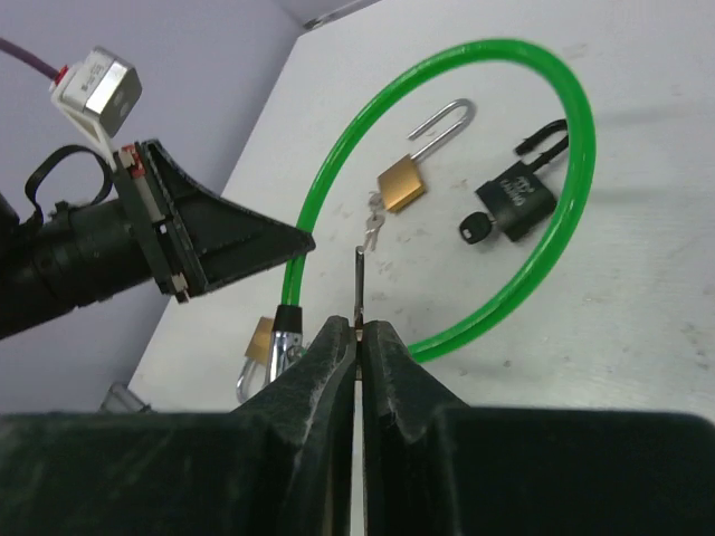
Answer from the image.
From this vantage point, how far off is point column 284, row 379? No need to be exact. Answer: 0.09 metres.
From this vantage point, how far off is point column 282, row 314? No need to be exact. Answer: 0.32 metres.
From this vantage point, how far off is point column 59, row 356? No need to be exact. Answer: 0.75 metres.
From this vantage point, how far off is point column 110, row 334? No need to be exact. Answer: 0.80 metres.
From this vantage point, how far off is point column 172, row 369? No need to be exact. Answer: 0.71 metres.
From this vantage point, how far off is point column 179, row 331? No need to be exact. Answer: 0.74 metres.
